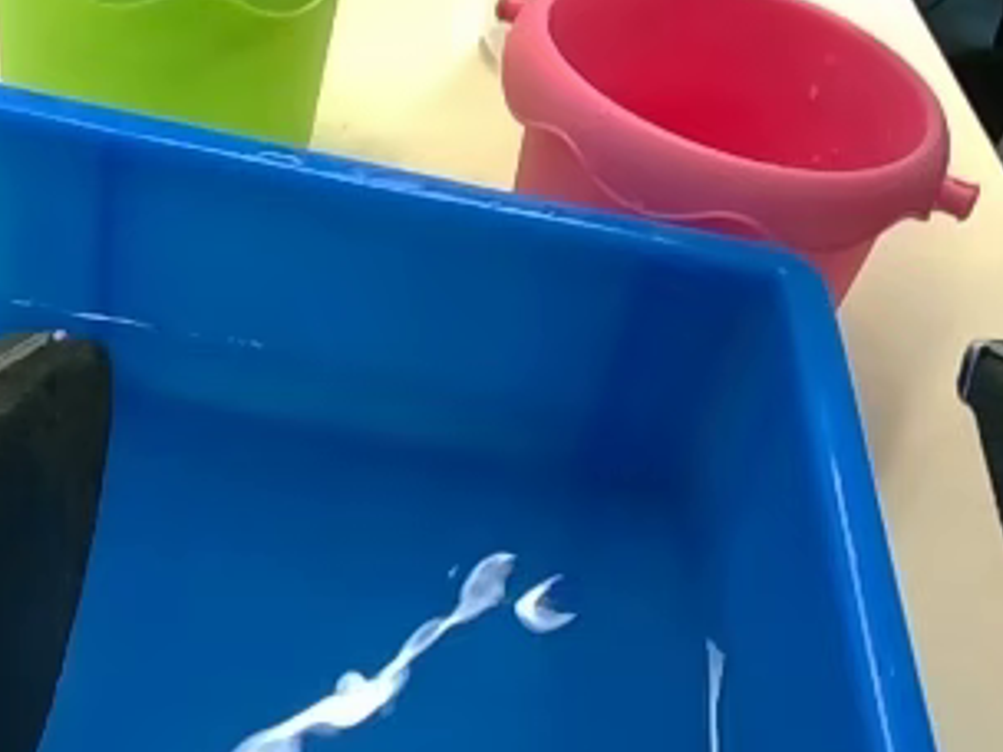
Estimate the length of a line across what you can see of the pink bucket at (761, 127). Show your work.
True size ≈ 11.3 cm
Edges: (506, 44), (973, 197)
Size in pixels = √((973 - 506)² + (197 - 44)²) = 491 px
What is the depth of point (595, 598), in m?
0.267
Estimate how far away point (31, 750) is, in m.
0.083
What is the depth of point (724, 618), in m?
0.254
